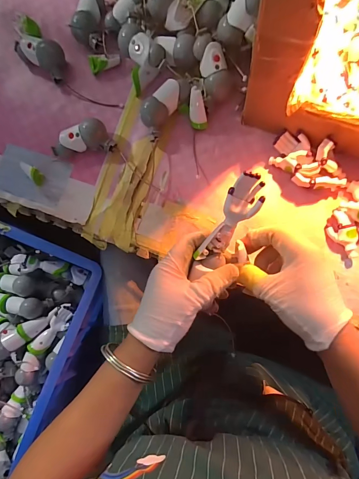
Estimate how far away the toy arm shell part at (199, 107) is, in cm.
38.7
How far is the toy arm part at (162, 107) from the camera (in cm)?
39.4
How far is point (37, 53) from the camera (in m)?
0.416
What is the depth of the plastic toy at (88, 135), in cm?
41.1
